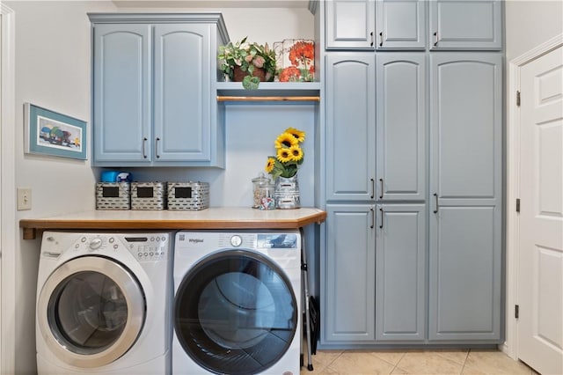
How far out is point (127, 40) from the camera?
80.9 inches

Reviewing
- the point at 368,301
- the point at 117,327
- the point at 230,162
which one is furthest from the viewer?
the point at 230,162

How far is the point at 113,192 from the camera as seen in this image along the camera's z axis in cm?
213

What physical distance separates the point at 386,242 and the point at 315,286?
2.16 ft

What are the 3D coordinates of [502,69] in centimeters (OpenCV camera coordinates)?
(157, -84, 201)

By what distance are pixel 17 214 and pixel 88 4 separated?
1.56 metres

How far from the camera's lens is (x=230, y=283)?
1567mm

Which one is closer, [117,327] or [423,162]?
[117,327]

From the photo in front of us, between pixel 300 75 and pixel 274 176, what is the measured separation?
803 millimetres

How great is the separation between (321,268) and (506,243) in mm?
1328

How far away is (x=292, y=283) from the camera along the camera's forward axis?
5.07ft

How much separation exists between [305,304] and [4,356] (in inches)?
65.9

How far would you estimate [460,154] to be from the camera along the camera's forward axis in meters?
2.00

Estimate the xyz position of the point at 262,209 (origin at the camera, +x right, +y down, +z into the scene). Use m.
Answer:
(-0.14, 0.17, 2.10)

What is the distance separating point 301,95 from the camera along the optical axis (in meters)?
2.22

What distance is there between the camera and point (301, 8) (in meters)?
2.43

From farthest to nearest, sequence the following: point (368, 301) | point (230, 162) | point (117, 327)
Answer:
point (230, 162) → point (368, 301) → point (117, 327)

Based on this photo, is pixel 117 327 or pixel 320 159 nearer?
pixel 117 327

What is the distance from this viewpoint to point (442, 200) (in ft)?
6.55

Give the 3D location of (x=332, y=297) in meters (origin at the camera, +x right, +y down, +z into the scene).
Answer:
(0.36, 0.77, 1.99)

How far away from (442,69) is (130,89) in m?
2.24

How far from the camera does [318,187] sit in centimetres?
213
